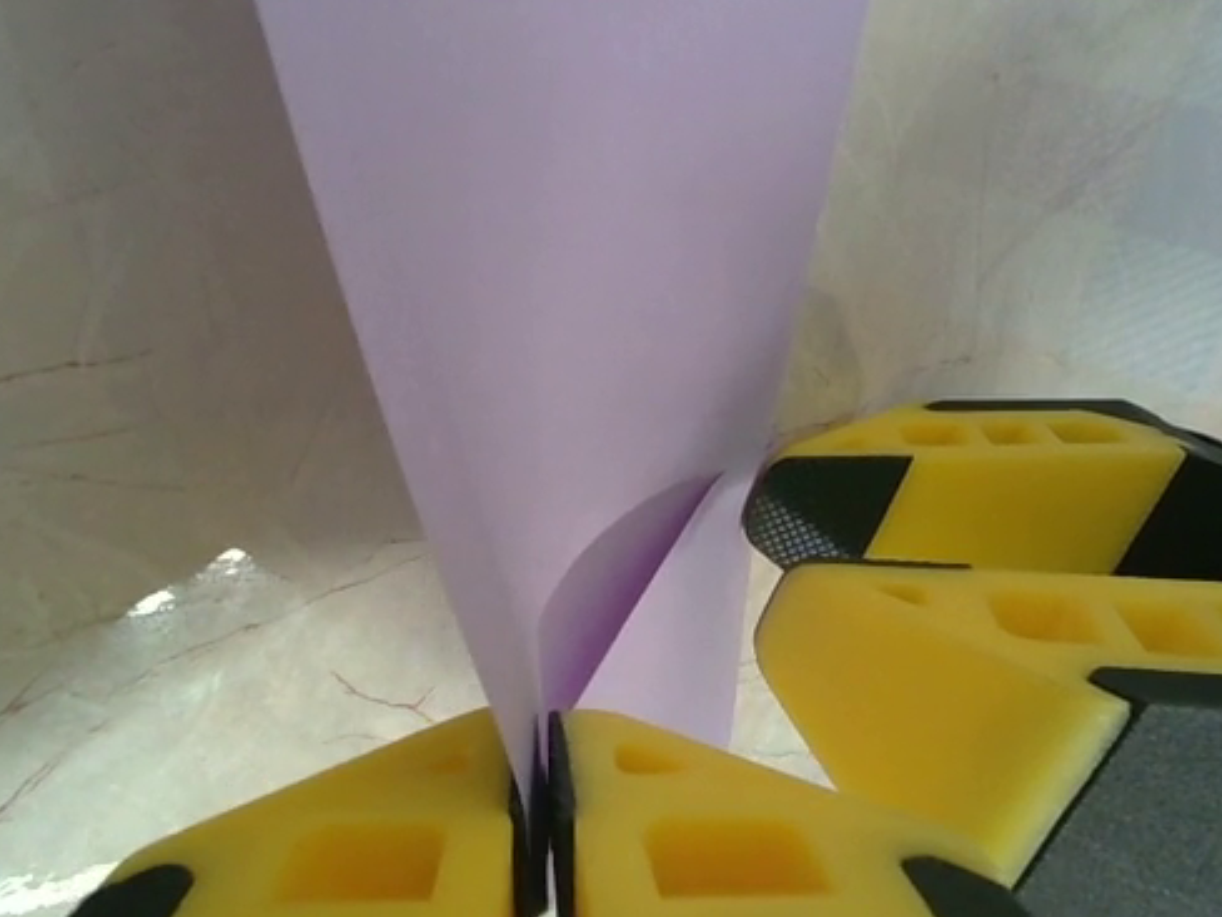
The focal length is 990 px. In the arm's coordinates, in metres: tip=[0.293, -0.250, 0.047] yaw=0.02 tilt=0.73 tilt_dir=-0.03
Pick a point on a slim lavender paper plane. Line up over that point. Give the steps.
Slim lavender paper plane: at (562, 13)
Where the gripper would land: (369, 608)
Error right in the picture ≈ 0.030 m
Error up in the picture ≈ 0.060 m
Picture right, in the arm's axes = (cos(yaw), sin(yaw)) = (cos(0.02), sin(0.02)) = (1.000, 0.020)
Picture up, in the arm's axes = (-sin(yaw), cos(yaw)) = (-0.020, 1.000)
Move = error right · picture right + error up · picture up = 0.030 · (1.000, 0.020) + 0.060 · (-0.020, 1.000) = (0.029, 0.061) m
Target = tip + move = (0.293, -0.250) + (0.029, 0.061) = (0.322, -0.189) m
Distance to move = √(0.029² + 0.061²) = 0.068 m
Lined up before moving (within 0.02 m)? 0.068 ≥ 0.02, so no
